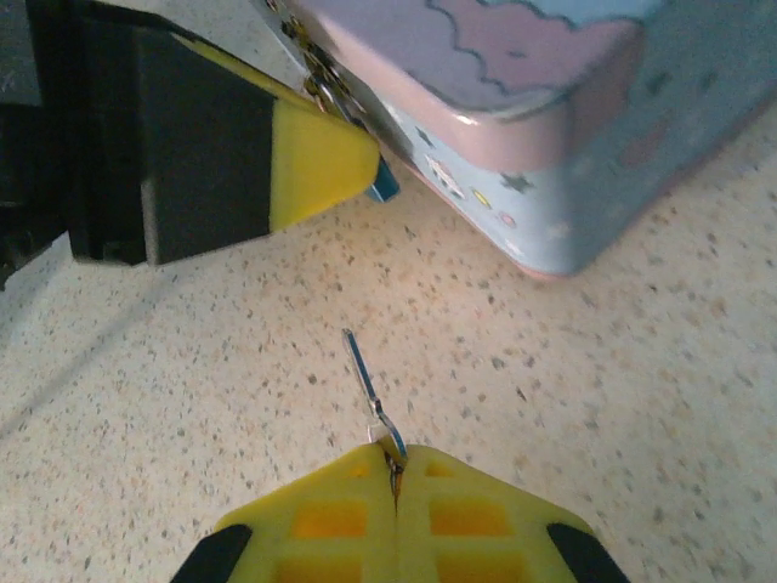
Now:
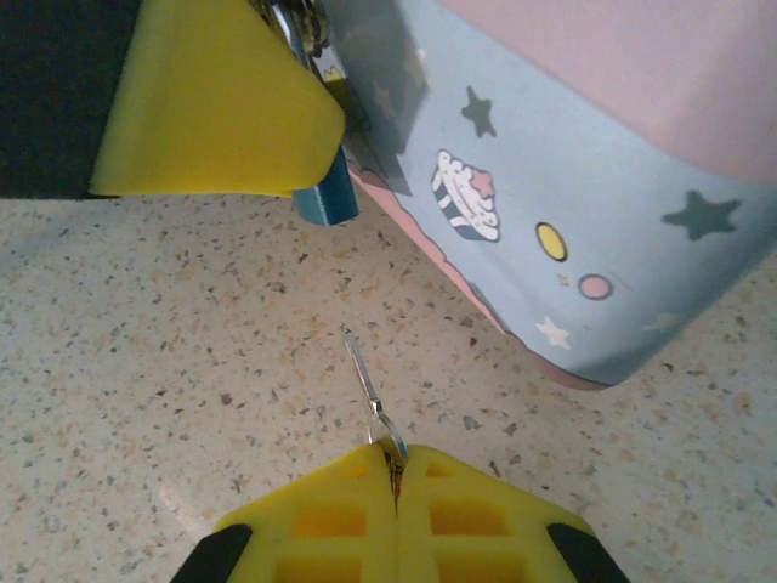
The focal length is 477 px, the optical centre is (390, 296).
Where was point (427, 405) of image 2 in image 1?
[462, 355]
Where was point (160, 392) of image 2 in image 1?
[265, 383]
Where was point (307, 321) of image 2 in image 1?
[362, 309]
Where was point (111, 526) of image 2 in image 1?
[248, 485]
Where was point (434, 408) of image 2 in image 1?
[467, 357]
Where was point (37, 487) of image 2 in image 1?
[193, 466]
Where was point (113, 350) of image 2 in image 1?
[226, 359]
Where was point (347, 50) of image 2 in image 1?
moved
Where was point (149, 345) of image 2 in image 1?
[251, 350]
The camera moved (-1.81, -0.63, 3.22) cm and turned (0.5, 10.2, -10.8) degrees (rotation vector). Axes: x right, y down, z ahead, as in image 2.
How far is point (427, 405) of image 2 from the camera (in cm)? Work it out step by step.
Same point in image 1: (462, 355)
Lens distortion: small
Corrected for the turn = (462, 355) rotated by (-0.5, -10.2, 10.8) degrees = (364, 363)
Disparity in x = 364 - 427 = -63 px
Pixels from centre = 364 - 390 = -26 px
Depth = (focal length * move right - pixels from centre * move ahead) / disparity = (477 * (-1.81) - (-26) * 3.22) / (-63) = (-863.37 - (-83.72)) / (-63) = -779.65 / (-63) = 12.4 cm
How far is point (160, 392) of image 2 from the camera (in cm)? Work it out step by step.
Same point in image 1: (265, 383)
Lens distortion: small
Corrected for the turn = (265, 383) rotated by (-0.5, -10.2, 10.8) degrees = (153, 358)
Disparity in y = 358 - 392 = -34 px
Pixels from centre = 358 - 296 = 62 px
Depth = (focal length * move down - pixels from centre * move ahead) / disparity = (477 * (-0.63) - 62 * 3.22) / (-34) = (-300.51 - 199.64) / (-34) = -500.15 / (-34) = 14.7 cm
